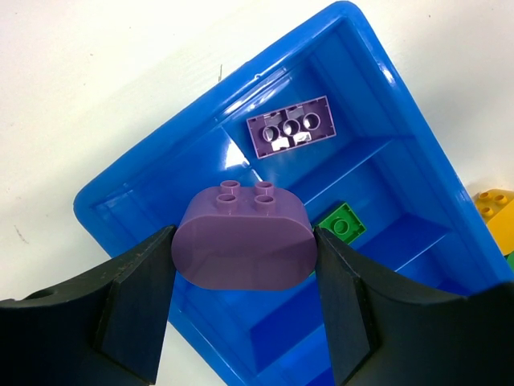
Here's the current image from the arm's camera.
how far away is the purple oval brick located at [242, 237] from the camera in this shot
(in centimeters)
The camera is 13.1 centimeters from the purple oval brick located at [242, 237].
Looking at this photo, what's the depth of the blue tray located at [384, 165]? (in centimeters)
Roughly 25.9 centimeters.
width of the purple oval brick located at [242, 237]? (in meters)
It measures about 0.058 meters.
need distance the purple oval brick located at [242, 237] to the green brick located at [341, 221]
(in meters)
Straight line: 0.157 meters.
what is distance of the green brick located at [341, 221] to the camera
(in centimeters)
Somewhere near 26.8 centimeters.
